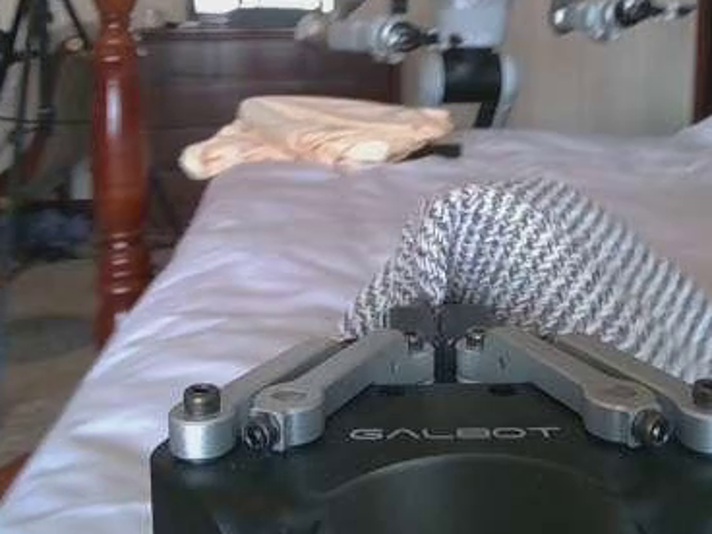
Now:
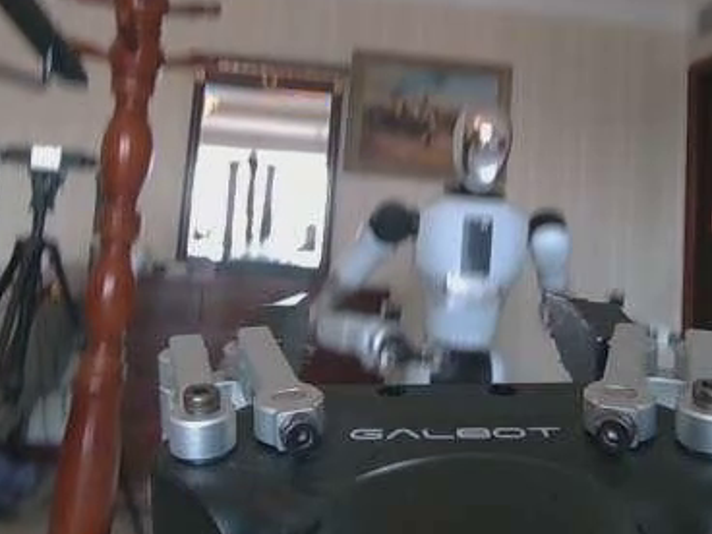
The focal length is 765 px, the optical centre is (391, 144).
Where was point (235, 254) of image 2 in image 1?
[245, 7]
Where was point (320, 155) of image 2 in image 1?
out of view
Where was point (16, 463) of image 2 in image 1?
[67, 216]
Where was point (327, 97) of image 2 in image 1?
out of view
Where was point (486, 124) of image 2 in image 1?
out of view
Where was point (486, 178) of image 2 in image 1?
out of view
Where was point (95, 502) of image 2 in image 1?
[130, 168]
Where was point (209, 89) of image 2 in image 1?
out of view
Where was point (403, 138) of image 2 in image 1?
out of view
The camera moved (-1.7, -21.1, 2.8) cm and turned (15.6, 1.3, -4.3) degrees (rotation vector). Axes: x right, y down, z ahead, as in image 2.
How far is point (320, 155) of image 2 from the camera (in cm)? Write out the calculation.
Match in image 1: out of view, so can't triangulate
Depth ~ 362.1 cm
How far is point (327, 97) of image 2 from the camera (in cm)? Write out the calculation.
Match in image 1: out of view, so can't triangulate
Depth ~ 365.8 cm
